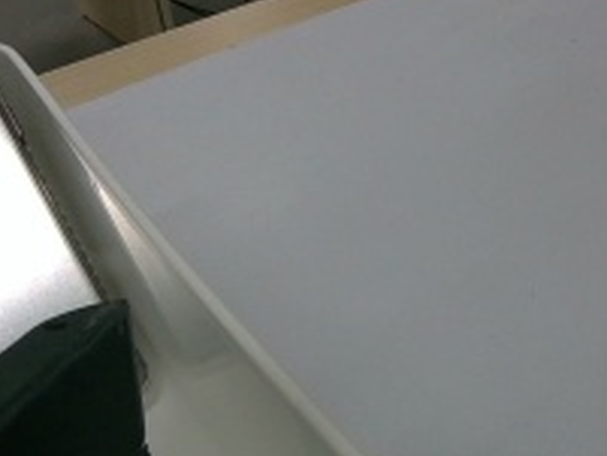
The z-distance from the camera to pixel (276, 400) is 13cm.
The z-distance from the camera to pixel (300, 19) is 52cm.
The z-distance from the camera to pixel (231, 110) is 38cm.
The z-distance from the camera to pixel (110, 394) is 9cm.
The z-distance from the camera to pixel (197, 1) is 207cm.
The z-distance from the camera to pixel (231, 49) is 44cm.
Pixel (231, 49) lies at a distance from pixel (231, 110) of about 8cm.
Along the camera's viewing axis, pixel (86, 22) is 213cm out.
